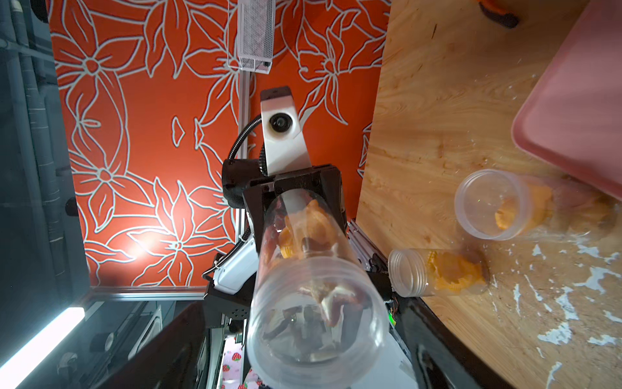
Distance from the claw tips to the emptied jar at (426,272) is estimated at 277 millimeters.
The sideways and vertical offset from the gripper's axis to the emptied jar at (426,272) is 169 millimeters to the right and 145 millimeters down.
